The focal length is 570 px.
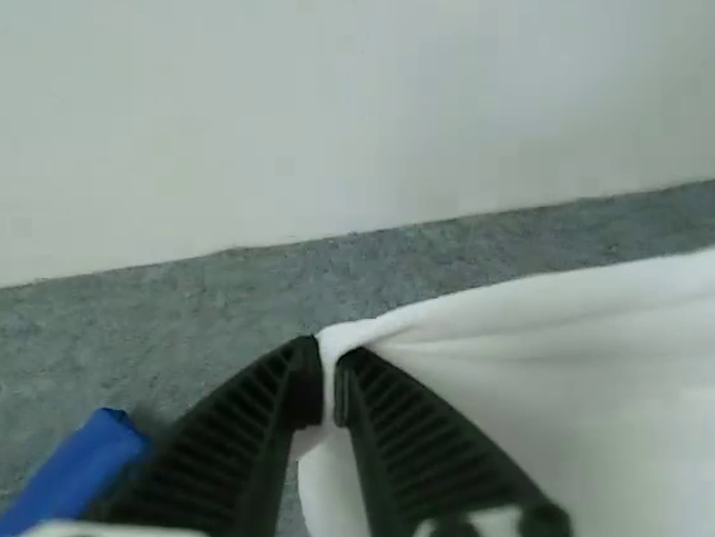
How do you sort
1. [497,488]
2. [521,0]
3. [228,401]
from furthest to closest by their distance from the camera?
1. [521,0]
2. [228,401]
3. [497,488]

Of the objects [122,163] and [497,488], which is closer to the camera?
[497,488]

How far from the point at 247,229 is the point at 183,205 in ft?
0.196

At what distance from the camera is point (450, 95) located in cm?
44.0

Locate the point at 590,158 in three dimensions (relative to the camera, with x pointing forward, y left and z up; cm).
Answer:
(49.6, -20.1, 9.5)

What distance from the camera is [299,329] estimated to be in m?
0.457

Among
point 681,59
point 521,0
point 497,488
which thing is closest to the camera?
point 497,488

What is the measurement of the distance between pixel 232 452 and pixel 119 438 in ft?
0.962

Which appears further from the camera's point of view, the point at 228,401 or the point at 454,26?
the point at 454,26

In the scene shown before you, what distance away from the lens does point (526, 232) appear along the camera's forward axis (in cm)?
50.5

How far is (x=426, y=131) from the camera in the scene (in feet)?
1.511

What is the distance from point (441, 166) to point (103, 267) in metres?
0.321

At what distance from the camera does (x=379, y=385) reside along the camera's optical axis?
0.378 feet

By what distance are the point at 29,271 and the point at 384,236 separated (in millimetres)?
326

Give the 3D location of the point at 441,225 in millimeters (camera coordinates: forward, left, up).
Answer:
(522, -77, 39)

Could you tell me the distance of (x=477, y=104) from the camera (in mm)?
448

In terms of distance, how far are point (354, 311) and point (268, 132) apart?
0.158 meters

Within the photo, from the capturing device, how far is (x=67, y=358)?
459 millimetres

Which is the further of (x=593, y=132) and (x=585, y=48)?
(x=593, y=132)

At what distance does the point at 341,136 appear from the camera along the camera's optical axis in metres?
0.456

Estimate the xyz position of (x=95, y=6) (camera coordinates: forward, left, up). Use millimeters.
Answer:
(369, 169, 169)

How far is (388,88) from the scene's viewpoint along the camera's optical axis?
16.94 inches

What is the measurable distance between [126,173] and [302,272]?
164 mm
